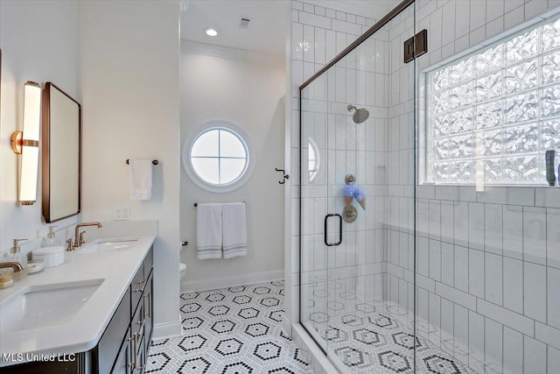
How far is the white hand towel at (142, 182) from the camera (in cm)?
211.9
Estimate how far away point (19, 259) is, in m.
1.27
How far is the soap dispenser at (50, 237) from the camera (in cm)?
154.7
